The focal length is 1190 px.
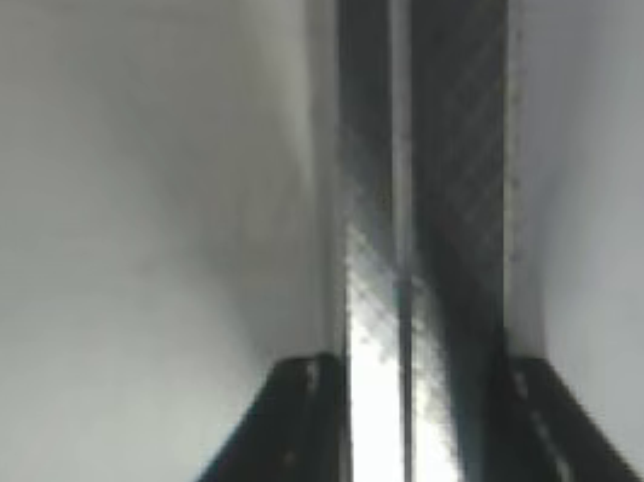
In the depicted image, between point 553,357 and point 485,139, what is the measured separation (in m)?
0.028

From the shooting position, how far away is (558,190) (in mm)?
116

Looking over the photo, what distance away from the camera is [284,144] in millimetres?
113

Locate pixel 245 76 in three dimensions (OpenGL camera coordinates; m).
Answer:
(-0.007, 0.015, -0.110)

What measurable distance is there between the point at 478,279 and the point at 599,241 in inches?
0.53

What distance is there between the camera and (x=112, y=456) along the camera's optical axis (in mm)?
130

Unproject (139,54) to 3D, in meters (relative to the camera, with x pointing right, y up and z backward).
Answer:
(-0.017, 0.017, -0.110)

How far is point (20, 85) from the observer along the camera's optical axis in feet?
0.364

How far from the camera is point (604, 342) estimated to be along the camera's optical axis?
12.7 cm

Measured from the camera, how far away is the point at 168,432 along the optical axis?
5.08 inches

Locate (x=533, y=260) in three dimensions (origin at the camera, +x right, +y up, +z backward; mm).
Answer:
(21, -2, -119)

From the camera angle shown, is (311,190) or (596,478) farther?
(311,190)

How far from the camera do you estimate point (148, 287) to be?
0.400ft

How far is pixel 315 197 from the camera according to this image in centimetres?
11.6

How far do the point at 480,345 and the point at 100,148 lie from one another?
0.043 m

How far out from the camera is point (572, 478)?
93mm

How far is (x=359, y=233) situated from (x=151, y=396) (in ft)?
0.098
